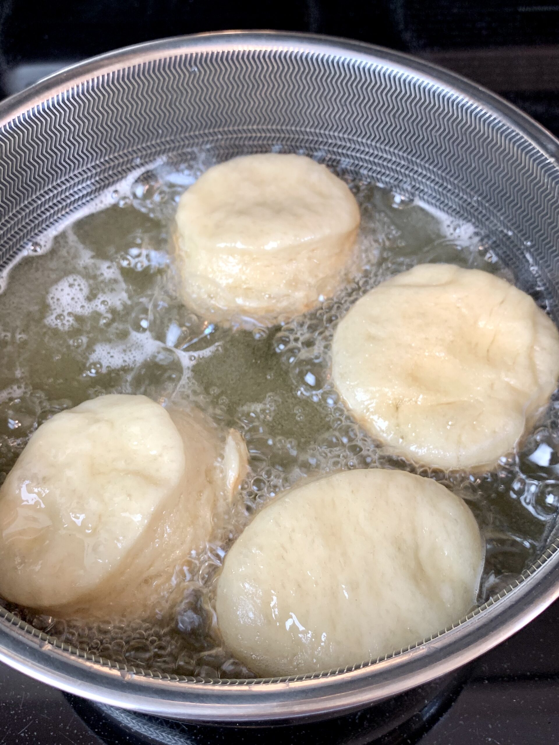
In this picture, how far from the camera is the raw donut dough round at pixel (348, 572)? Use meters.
0.302
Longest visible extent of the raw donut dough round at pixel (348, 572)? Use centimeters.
8.2
